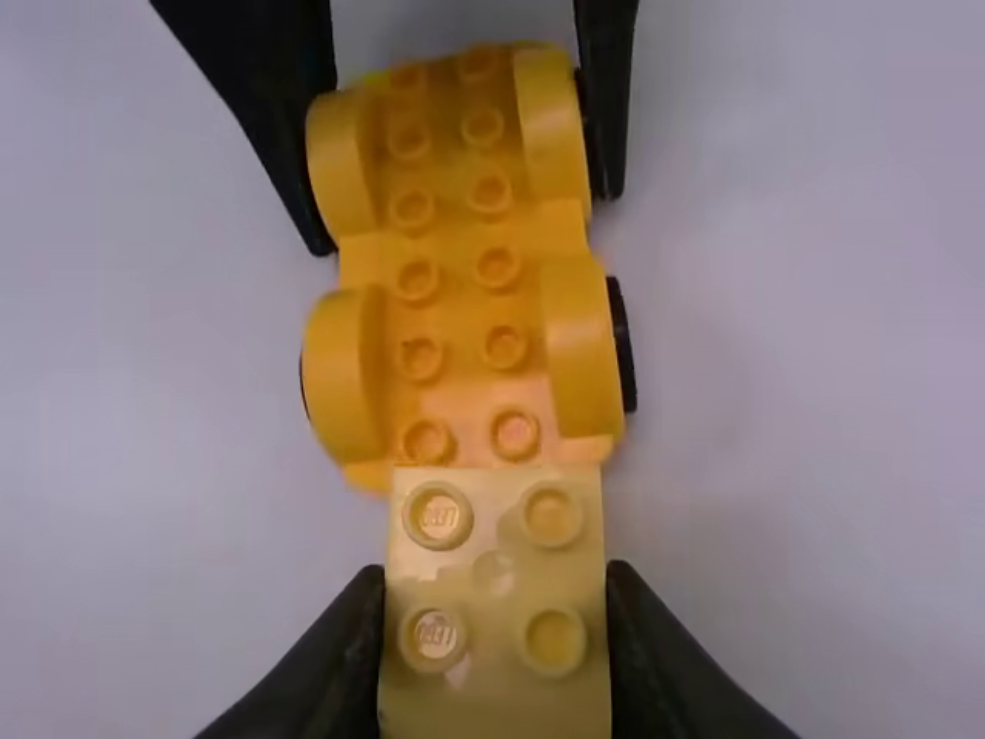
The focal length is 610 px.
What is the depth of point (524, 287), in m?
0.113
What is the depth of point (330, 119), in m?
0.113
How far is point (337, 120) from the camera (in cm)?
11.3
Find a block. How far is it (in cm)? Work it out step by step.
Pixel: (494, 638)
Edge pixels: (387, 602), (604, 602)
Size in the image = 604 - 387 = 217 px
True size ≈ 3.2 cm
Distance from the camera = focal length · true size / size in the image = 610 · 3.2 / 217 = 9.0 cm
